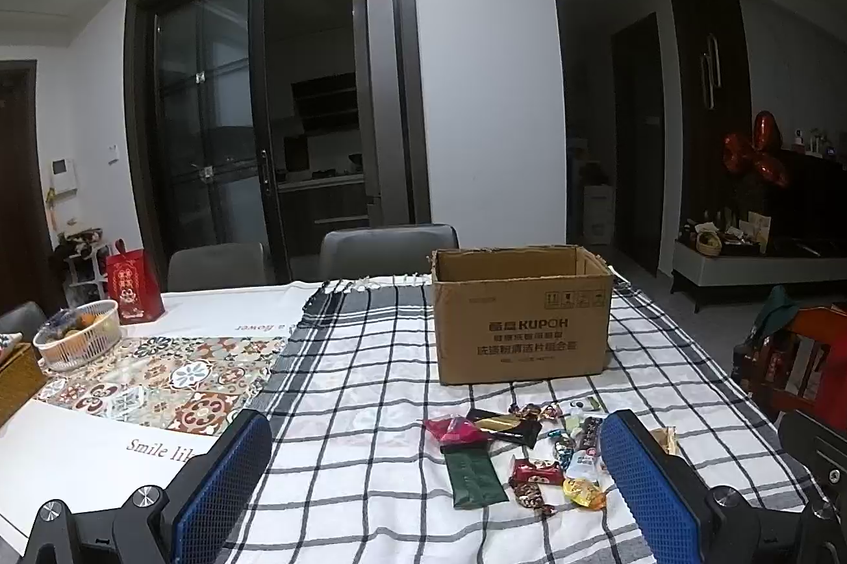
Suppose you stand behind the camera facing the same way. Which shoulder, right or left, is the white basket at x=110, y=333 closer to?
left
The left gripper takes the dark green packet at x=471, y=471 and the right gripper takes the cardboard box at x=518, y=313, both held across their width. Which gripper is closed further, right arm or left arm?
left arm
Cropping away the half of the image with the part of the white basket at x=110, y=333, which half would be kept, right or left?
right
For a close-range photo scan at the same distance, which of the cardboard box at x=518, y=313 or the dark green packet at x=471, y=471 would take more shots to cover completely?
the cardboard box
